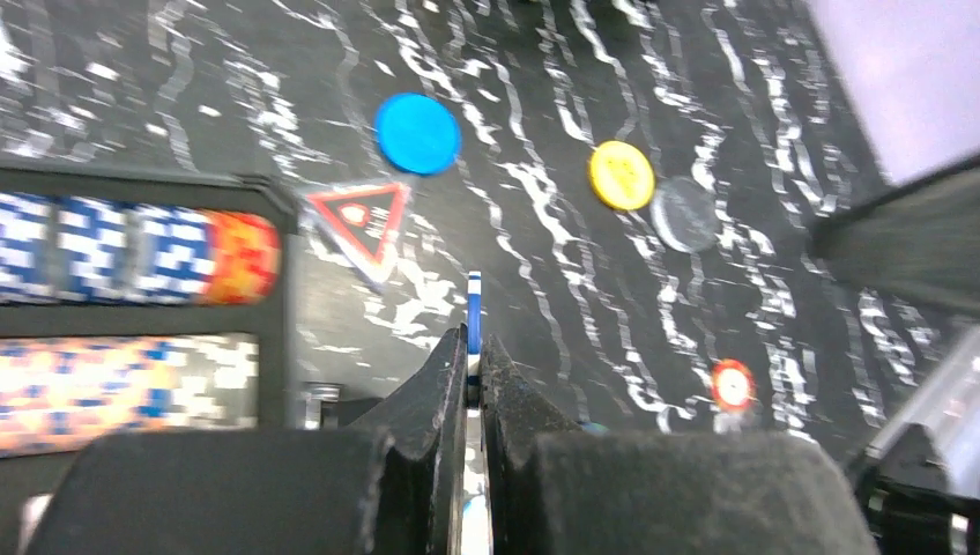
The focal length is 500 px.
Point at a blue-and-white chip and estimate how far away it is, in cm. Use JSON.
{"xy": [26, 208], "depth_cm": 16.8}
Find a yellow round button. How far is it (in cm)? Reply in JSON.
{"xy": [621, 172], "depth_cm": 35.6}
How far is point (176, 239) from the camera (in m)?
0.188
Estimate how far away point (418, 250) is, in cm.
29.2
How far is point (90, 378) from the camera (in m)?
0.165
